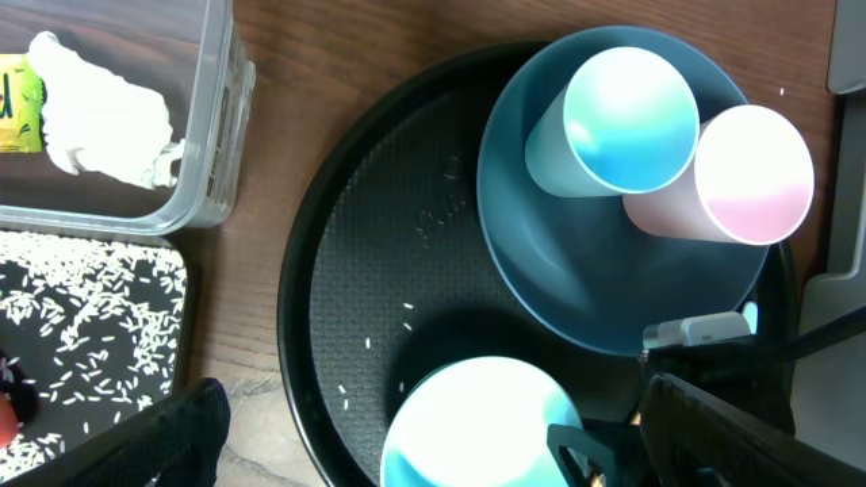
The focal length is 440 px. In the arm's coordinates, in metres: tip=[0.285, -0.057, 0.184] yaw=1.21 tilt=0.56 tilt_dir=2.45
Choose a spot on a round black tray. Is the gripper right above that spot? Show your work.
Round black tray: pixel (389, 265)
Where the gripper would land: (375, 316)
Gap right in the picture ≈ 0.008 m
Gap up in the picture ≈ 0.032 m
Picture right, in the arm's axes = (cos(yaw), sin(yaw)) = (cos(1.21), sin(1.21)) = (0.353, 0.936)
Picture up, in the arm's axes = (-sin(yaw), cos(yaw)) = (-0.936, 0.353)
Move = gap right * picture right + gap up * picture up = 0.008 * (0.353, 0.936) + 0.032 * (-0.936, 0.353) = (-0.027, 0.019) m
Goal = tip + move = (0.285, -0.057) + (-0.027, 0.019) = (0.258, -0.038) m
Distance to move = sqrt((-0.027)^2 + 0.019^2) = 0.033 m
Lined up (within 0.02 m)? 0.033 >= 0.02, so no
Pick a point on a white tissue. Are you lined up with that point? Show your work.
White tissue: pixel (106, 129)
Where the gripper would land: (375, 316)
Gap right in the picture ≈ -0.148 m
Gap up in the picture ≈ 0.102 m
Picture right, in the arm's axes = (cos(yaw), sin(yaw)) = (cos(1.21), sin(1.21)) = (0.353, 0.936)
Picture up, in the arm's axes = (-sin(yaw), cos(yaw)) = (-0.936, 0.353)
Move = gap right * picture right + gap up * picture up = -0.148 * (0.353, 0.936) + 0.102 * (-0.936, 0.353) = (-0.148, -0.103) m
Goal = tip + move = (0.285, -0.057) + (-0.148, -0.103) = (0.137, -0.160) m
Distance to move = sqrt((-0.148)^2 + (-0.103)^2) = 0.180 m
Lined up (within 0.02 m)? 0.180 >= 0.02, so no
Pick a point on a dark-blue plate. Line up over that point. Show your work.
Dark-blue plate: pixel (605, 279)
Where the gripper would land: (375, 316)
Gap right in the picture ≈ 0.159 m
Gap up in the picture ≈ 0.025 m
Picture right, in the arm's axes = (cos(yaw), sin(yaw)) = (cos(1.21), sin(1.21)) = (0.353, 0.936)
Picture up, in the arm's axes = (-sin(yaw), cos(yaw)) = (-0.936, 0.353)
Move = gap right * picture right + gap up * picture up = 0.159 * (0.353, 0.936) + 0.025 * (-0.936, 0.353) = (0.033, 0.158) m
Goal = tip + move = (0.285, -0.057) + (0.033, 0.158) = (0.318, 0.101) m
Distance to move = sqrt(0.033^2 + 0.158^2) = 0.161 m
Already lined up (within 0.02 m)? 0.161 >= 0.02, so no
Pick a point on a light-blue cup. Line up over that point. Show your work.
Light-blue cup: pixel (612, 142)
Where the gripper would land: (375, 316)
Gap right in the picture ≈ 0.142 m
Gap up in the picture ≈ 0.110 m
Picture right, in the arm's axes = (cos(yaw), sin(yaw)) = (cos(1.21), sin(1.21)) = (0.353, 0.936)
Picture up, in the arm's axes = (-sin(yaw), cos(yaw)) = (-0.936, 0.353)
Move = gap right * picture right + gap up * picture up = 0.142 * (0.353, 0.936) + 0.110 * (-0.936, 0.353) = (-0.053, 0.172) m
Goal = tip + move = (0.285, -0.057) + (-0.053, 0.172) = (0.232, 0.115) m
Distance to move = sqrt((-0.053)^2 + 0.172^2) = 0.180 m
Already lined up (within 0.02 m)? 0.180 >= 0.02, so no
